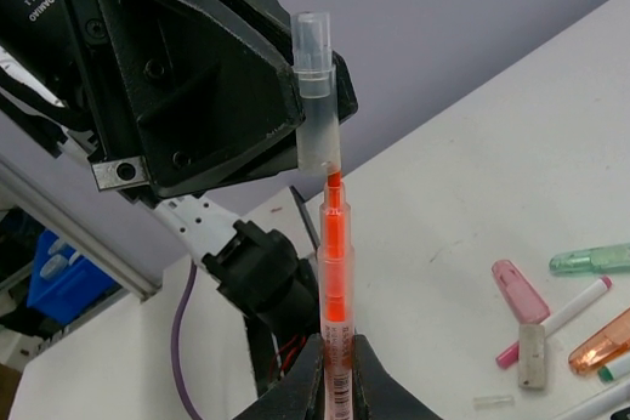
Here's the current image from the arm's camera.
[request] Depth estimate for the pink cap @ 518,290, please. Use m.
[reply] 0.450 meters
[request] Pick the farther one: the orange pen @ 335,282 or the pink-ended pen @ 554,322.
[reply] the pink-ended pen
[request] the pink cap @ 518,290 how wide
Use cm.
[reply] 2.7 centimeters
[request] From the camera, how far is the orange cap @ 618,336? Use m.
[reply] 0.378 meters
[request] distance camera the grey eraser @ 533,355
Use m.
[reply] 0.399 meters
